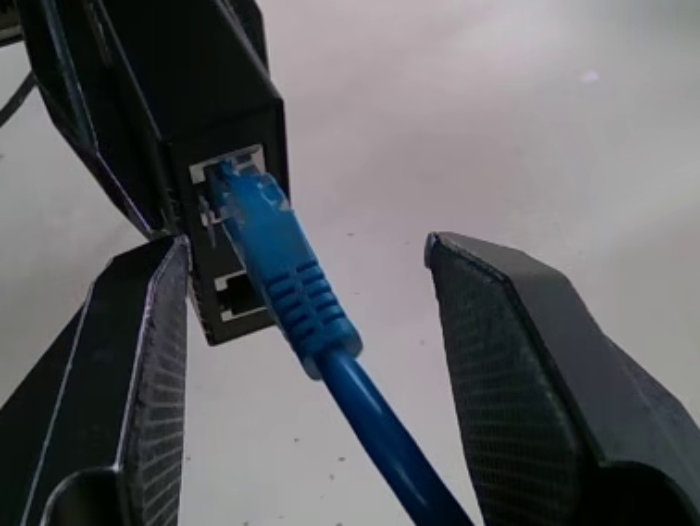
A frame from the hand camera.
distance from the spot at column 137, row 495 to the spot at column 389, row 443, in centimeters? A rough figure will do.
~3 centimeters
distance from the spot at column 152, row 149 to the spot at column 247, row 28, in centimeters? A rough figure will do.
~4 centimeters
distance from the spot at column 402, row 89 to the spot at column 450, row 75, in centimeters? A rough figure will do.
~2 centimeters
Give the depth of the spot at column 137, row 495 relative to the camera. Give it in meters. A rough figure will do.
I'd estimate 0.06 meters.
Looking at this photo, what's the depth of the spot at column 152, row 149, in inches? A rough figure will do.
It's roughly 4 inches from the lens.
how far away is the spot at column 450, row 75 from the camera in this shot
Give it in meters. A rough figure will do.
About 0.29 meters.
